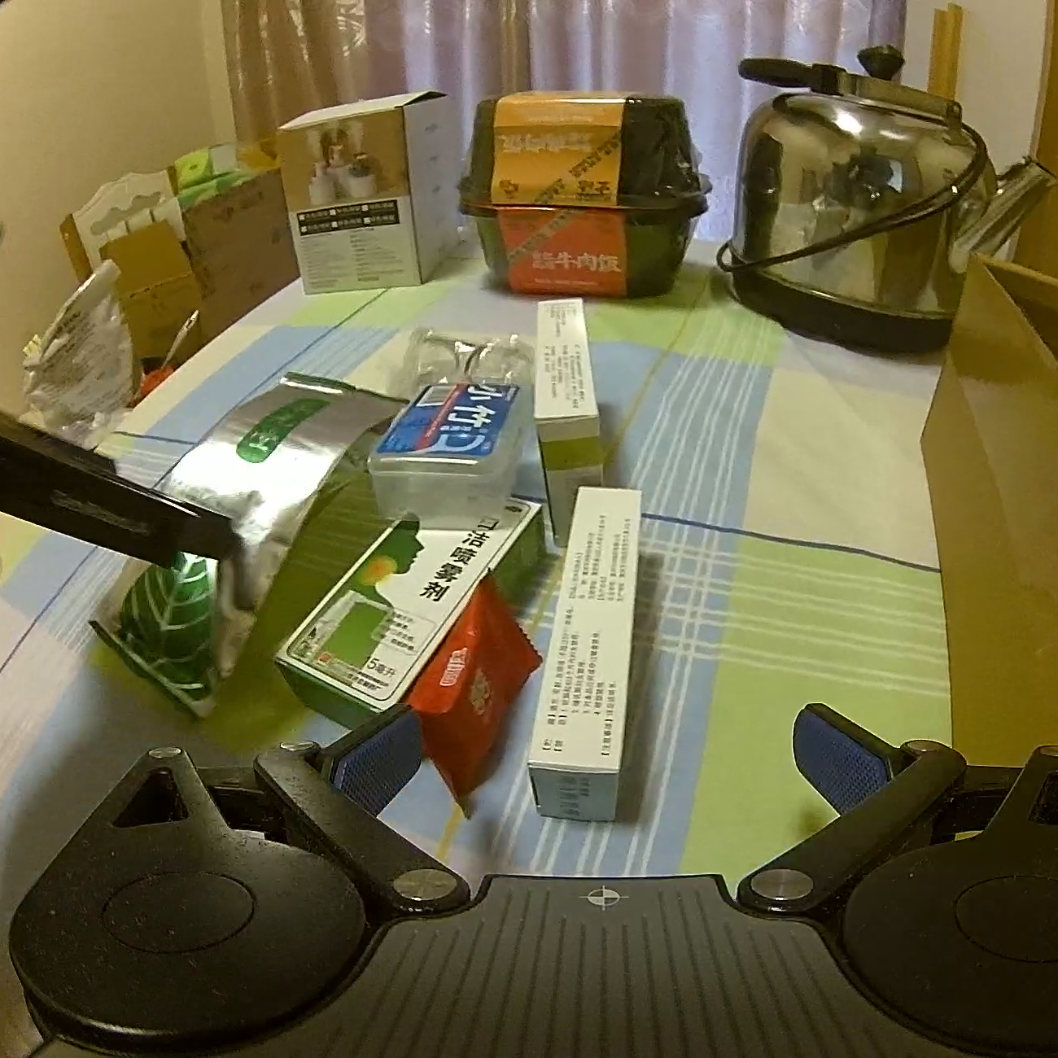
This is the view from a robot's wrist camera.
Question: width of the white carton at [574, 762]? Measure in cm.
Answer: 2.6

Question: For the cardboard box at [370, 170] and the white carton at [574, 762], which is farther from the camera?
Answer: cardboard box

